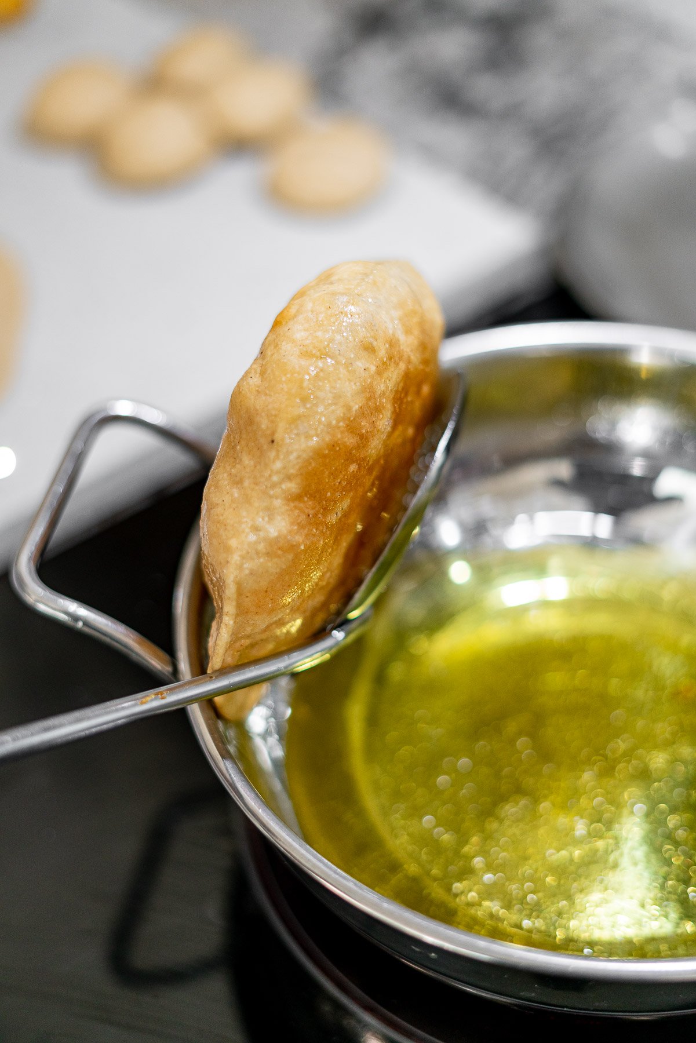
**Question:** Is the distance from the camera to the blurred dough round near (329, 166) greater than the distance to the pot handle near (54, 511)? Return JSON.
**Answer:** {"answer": true}

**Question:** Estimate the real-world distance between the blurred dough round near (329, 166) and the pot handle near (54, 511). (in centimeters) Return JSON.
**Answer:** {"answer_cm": 30.7}

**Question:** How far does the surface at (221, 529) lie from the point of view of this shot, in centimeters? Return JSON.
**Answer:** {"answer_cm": 33.7}

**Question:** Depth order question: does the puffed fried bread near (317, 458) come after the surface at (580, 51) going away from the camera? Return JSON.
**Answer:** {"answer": false}

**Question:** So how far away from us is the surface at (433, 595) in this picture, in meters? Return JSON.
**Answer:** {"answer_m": 0.456}

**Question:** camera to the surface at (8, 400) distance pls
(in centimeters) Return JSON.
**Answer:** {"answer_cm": 55.4}

